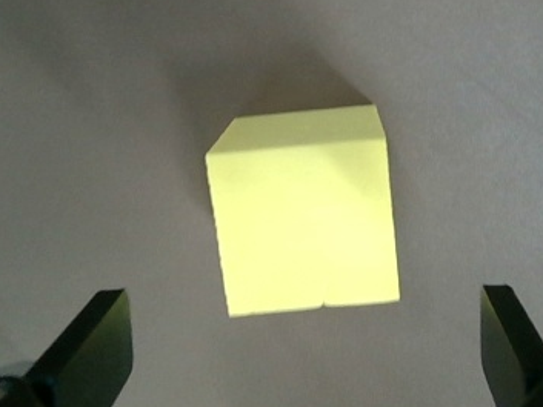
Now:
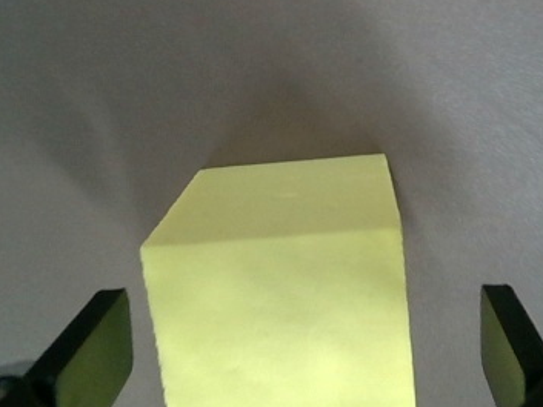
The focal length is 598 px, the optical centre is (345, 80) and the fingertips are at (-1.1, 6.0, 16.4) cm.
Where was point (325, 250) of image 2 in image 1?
[333, 156]
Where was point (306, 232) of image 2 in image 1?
[319, 143]
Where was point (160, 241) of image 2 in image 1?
[219, 151]
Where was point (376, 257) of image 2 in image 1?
[367, 159]
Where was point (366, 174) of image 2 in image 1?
[362, 116]
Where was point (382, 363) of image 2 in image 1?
[374, 239]
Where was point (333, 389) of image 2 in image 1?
[339, 257]
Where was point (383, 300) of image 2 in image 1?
[373, 191]
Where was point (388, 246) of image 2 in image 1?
[376, 151]
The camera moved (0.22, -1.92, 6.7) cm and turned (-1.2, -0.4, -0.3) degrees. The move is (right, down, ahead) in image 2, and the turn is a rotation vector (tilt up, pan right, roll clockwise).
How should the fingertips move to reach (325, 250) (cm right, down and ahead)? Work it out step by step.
In image 1: (333, 156)
Lens distortion: small
Without the rotation = (333, 156) rotated by (1.2, 0.4, 0.3) degrees = (337, 143)
Disparity in y = 143 - 250 = -107 px
Pixels from centre = 143 - 80 = 63 px
Depth = (focal length * move down - pixels from centre * move ahead) / disparity = (598 * (-1.92) - 63 * 6.7) / (-107) = (-1148.16 - 422.1) / (-107) = -1570.26 / (-107) = 14.7 cm
Right of the camera = (x - centre x) * depth / focal length = (325 - 345) * 14.7 / 598 = -0.5 cm
Down from the camera = (y - centre y) * depth / focal length = (250 - 80) * 14.7 / 598 = 4.2 cm
From the fingertips = (right, down, depth) - fingertips = (-0.5, 4.2, 14.7) - (-1.1, 6.0, 16.4) = (0.6, -1.8, -1.7) cm
Between the fingers? no
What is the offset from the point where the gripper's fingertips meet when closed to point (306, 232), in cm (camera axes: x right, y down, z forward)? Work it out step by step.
In image 1: (319, 143)
Lens distortion: small
Without the rotation = (319, 143) rotated by (1.2, 0.4, 0.3) degrees = (323, 130)
Disparity in y = 130 - 232 = -102 px
Pixels from centre = 130 - 80 = 50 px
Depth = (focal length * move down - pixels from centre * move ahead) / disparity = (598 * (-1.92) - 50 * 6.7) / (-102) = (-1148.16 - 335) / (-102) = -1483.16 / (-102) = 14.5 cm
Right of the camera = (x - centre x) * depth / focal length = (306 - 345) * 14.5 / 598 = -0.9 cm
Down from the camera = (y - centre y) * depth / focal length = (232 - 80) * 14.5 / 598 = 3.7 cm
From the fingertips = (right, down, depth) - fingertips = (-0.9, 3.7, 14.5) - (-1.1, 6.0, 16.4) = (0.2, -2.3, -1.9) cm
Between the fingers? no
